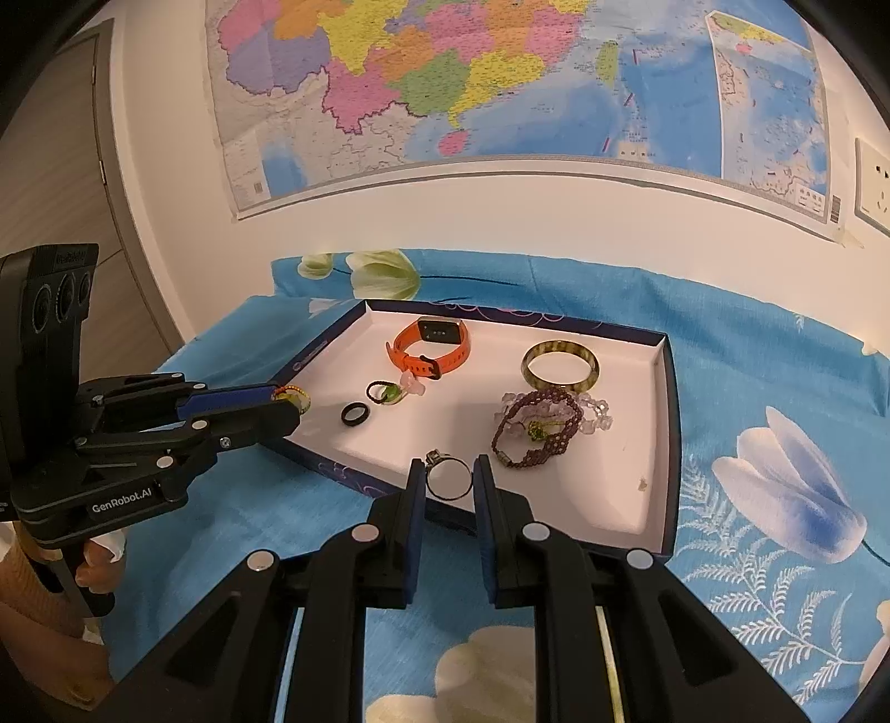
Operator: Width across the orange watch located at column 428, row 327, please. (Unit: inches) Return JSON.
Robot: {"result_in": 2.7}
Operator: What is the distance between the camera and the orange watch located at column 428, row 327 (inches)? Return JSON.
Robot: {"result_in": 12.2}
